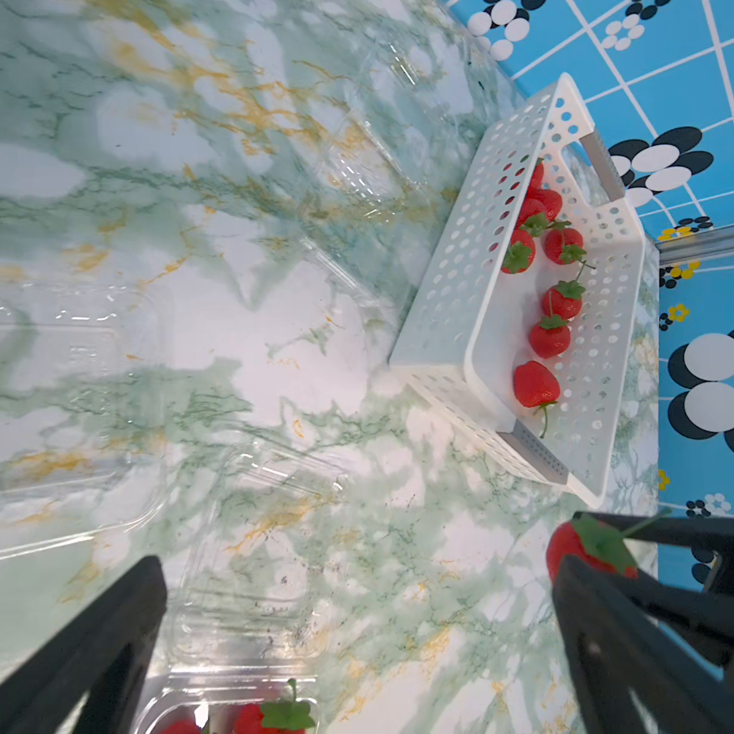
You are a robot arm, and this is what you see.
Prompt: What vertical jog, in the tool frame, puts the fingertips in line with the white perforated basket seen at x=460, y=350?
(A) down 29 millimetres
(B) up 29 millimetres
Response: (A) down 29 millimetres

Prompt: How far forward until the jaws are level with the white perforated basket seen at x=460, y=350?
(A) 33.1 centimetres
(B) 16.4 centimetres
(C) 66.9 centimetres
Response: (B) 16.4 centimetres

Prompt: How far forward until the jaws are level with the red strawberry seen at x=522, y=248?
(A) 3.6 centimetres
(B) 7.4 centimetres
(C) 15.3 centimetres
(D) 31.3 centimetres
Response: (D) 31.3 centimetres

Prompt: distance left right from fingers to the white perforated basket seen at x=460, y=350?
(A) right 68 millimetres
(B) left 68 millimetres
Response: (A) right 68 millimetres

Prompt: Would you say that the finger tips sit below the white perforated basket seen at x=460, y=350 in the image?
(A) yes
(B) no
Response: (A) yes

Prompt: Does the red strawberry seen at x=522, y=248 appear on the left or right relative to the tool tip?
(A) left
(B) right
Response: (B) right

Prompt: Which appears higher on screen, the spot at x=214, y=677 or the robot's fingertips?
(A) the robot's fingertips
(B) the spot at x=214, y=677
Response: (A) the robot's fingertips

